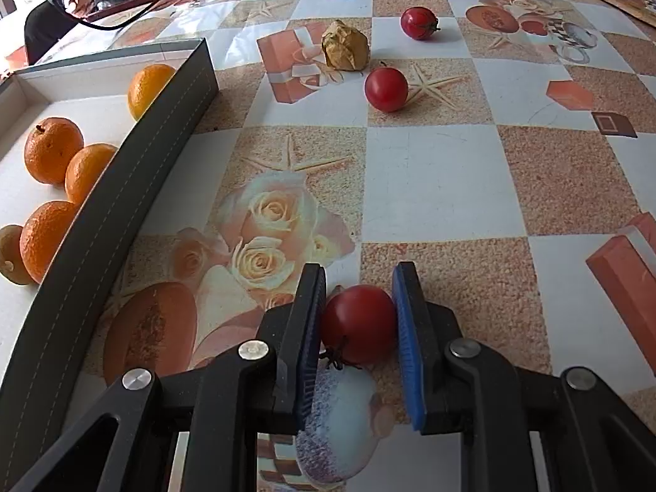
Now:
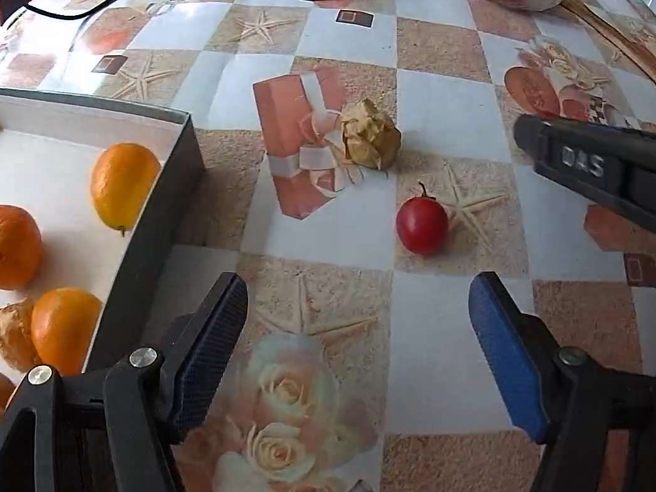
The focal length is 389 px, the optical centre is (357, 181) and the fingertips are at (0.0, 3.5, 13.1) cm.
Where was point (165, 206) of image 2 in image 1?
[180, 101]
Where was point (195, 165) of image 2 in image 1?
[210, 85]
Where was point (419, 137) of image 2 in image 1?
[390, 51]
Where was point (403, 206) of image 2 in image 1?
[368, 77]
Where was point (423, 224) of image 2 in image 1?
[384, 85]
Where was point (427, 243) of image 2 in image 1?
[389, 98]
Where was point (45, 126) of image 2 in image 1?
[89, 86]
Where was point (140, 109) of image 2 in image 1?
[164, 47]
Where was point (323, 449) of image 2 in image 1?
[302, 257]
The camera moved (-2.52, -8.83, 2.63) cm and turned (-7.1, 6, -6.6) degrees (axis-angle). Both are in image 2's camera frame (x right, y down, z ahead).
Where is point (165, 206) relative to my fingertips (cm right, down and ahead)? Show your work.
Match in image 1: (180, 101)
Lens distortion: too large to triangulate
Depth ≈ 14.4 cm
Right of the camera ≈ -7.8 cm
Down from the camera ≈ 1.0 cm
From the fingertips = (right, down, depth) - fingertips = (-7.8, 1.0, 14.4) - (0.0, 3.5, 13.1) = (-7.8, -2.5, 1.3) cm
Would closing now pinch that exact spot? no
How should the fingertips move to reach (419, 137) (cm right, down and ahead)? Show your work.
Match in image 1: (390, 51)
Lens distortion: small
Corrected for the turn = (390, 51) rotated by (7.1, -6, 6.6) degrees = (368, -2)
Disparity in y = -2 - 137 = -139 px
Pixels from centre = -2 - 181 = -183 px
Depth = (focal length · move down - pixels from centre · move ahead) / disparity = (389 · (-8.83) - (-183) · 2.63) / (-139) = (-3434.87 - (-481.29)) / (-139) = -2953.58 / (-139) = 21.2 cm
Right of the camera = (x - centre x) · depth / focal length = (419 - 357) · 21.2 / 389 = 3.4 cm
Down from the camera = (y - centre y) · depth / focal length = (137 - 181) · 21.2 / 389 = -2.4 cm
From the fingertips = (right, down, depth) - fingertips = (3.4, -2.4, 21.2) - (0.0, 3.5, 13.1) = (3.4, -5.9, 8.1) cm
Would closing now pinch that exact spot? no
